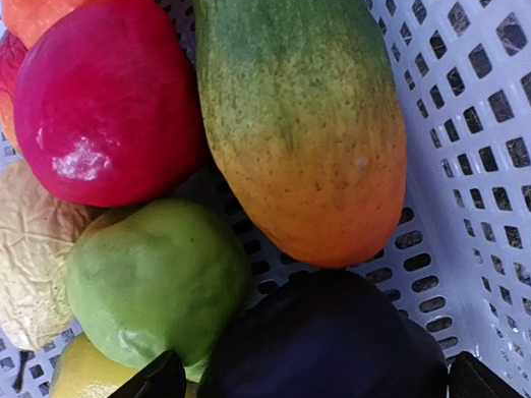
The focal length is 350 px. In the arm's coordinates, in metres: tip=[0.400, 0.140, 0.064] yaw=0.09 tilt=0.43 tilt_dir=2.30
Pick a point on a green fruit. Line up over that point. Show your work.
Green fruit: at (159, 271)
Spot straight below the gripper: (317, 375)
Offset right in the picture ≈ -0.046 m
Offset up in the picture ≈ 0.030 m
Picture right, in the arm's axes = (cos(yaw), sin(yaw)) = (cos(0.09), sin(0.09)) = (0.996, 0.090)
Picture up, in the arm's axes = (-sin(yaw), cos(yaw)) = (-0.090, 0.996)
Move = offset right × picture right + offset up × picture up = -0.046 × (0.996, 0.090) + 0.030 × (-0.090, 0.996) = (-0.049, 0.026) m
Goal = tip + move = (0.400, 0.140) + (-0.049, 0.026) = (0.351, 0.166) m
Length of the move = √((-0.049)² + 0.026²) = 0.055 m
Already lined up (within 0.02 m)? 0.055 ≥ 0.02, so no
